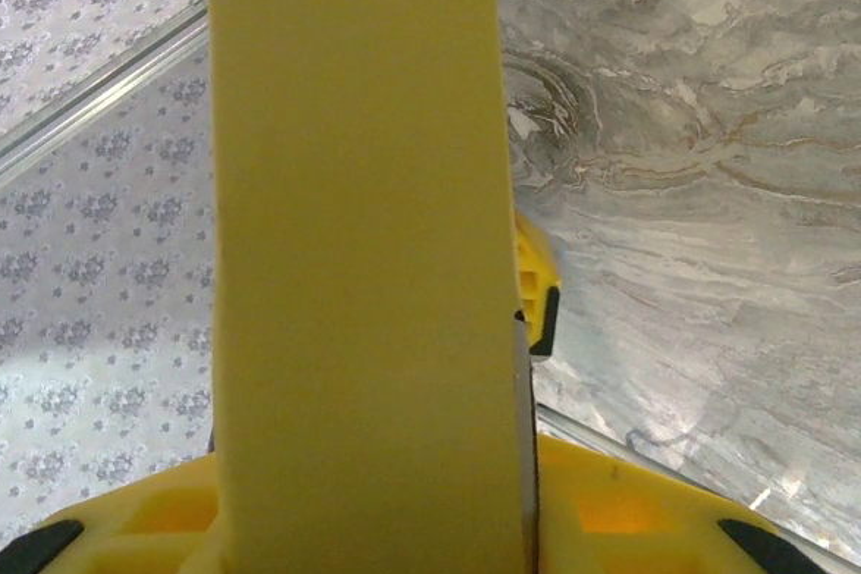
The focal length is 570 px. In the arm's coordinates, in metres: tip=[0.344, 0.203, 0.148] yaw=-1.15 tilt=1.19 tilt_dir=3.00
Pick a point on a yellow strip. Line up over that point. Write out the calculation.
Yellow strip: at (370, 473)
Spot straight below the gripper: right of the picture
Gap right in the picture ≈ -0.004 m
Gap up in the picture ≈ 0.035 m
Picture right, in the arm's axes = (cos(yaw), sin(yaw)) = (cos(-1.15), sin(-1.15)) = (0.408, -0.913)
Picture up, in the arm's axes = (-sin(yaw), cos(yaw)) = (0.913, 0.408)
Move = gap right * picture right + gap up * picture up = -0.004 * (0.408, -0.913) + 0.035 * (0.913, 0.408) = (0.030, 0.018) m
Goal = tip + move = (0.344, 0.203) + (0.030, 0.018) = (0.374, 0.221) m
Length of the move = sqrt(0.030^2 + 0.018^2) = 0.035 m
Lined up to begin with (within 0.02 m)? 0.035 >= 0.02, so no
